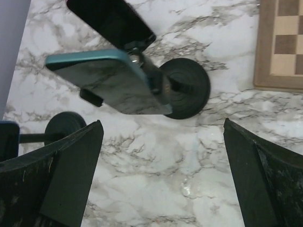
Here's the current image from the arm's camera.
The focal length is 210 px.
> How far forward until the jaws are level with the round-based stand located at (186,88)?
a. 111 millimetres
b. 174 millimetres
b
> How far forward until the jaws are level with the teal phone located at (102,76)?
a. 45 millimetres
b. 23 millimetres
a
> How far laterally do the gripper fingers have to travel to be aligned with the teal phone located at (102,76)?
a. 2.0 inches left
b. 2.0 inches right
a
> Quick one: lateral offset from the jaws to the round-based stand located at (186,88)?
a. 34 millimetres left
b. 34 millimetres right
b
